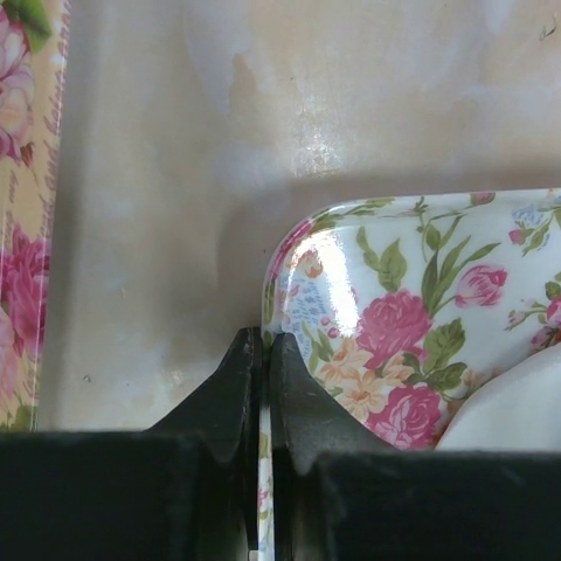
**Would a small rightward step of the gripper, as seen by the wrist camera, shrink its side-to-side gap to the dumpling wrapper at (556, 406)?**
Yes.

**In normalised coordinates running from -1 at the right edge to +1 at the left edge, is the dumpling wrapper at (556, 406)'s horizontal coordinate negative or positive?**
Negative.

